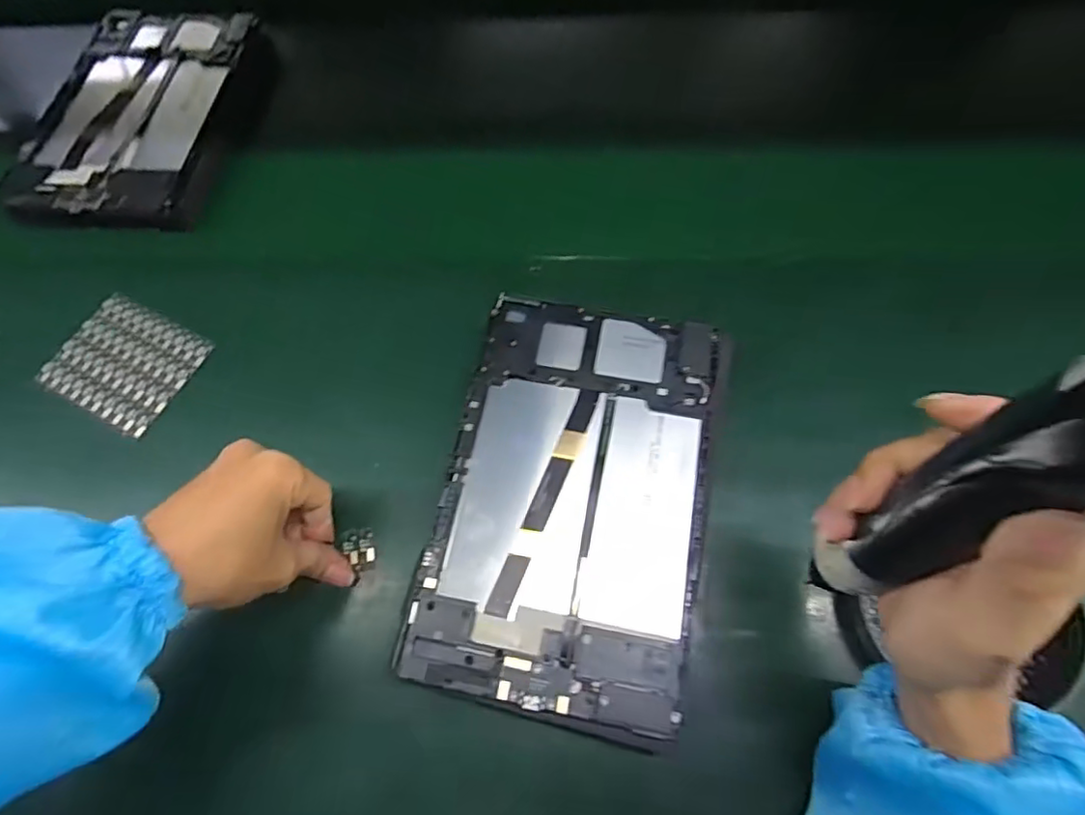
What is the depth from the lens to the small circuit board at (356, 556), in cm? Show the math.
Opposite edges: (358, 529), (358, 584)
True size across the line of sight ~ 3.4 cm
Apparent size = 584 - 529 = 55 px
Focal length ~ 610 px
Depth = focal length * true size / apparent size = 610 * 3.4 / 55 = 37.7 cm
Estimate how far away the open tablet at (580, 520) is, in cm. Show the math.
Opposite edges: (611, 313), (532, 716)
True size across the line of sight ~ 24.3 cm
Apparent size = sqrt((611 - 532)**2 + (716 - 313)**2) = 411 px
Depth = focal length * true size / apparent size = 610 * 24.3 / 411 = 36.1 cm
